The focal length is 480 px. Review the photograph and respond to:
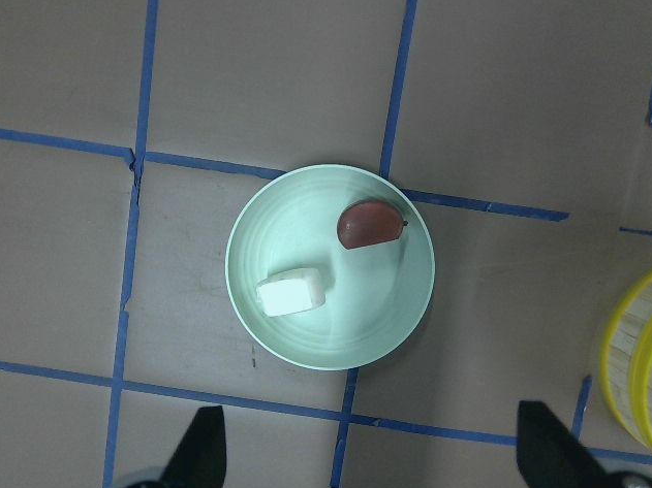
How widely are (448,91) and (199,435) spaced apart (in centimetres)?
41.9

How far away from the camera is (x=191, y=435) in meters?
0.13

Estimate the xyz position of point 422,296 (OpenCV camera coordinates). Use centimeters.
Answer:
(9.4, 5.1, 46.5)

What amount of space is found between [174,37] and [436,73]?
255mm

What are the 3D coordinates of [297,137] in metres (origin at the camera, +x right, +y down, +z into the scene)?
(-0.028, -0.105, 0.472)

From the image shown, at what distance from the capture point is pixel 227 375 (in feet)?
1.66

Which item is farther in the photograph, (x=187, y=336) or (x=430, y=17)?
(x=187, y=336)

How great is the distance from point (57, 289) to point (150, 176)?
0.507 feet

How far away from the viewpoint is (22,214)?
489 millimetres

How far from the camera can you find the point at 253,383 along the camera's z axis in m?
0.51

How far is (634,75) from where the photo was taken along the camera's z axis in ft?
1.49

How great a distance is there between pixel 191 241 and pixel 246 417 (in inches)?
7.70

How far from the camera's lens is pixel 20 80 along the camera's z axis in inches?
18.59

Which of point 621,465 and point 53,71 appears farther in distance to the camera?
point 621,465

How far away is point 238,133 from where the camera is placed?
47.3 cm

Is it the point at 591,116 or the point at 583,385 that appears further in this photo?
the point at 583,385

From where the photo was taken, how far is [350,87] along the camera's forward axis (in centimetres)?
46.4

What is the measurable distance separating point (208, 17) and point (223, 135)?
0.11 m

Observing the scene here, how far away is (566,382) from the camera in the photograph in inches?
19.49

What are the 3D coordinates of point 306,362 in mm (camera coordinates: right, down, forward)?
(-20, 119, 478)

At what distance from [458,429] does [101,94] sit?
499 mm
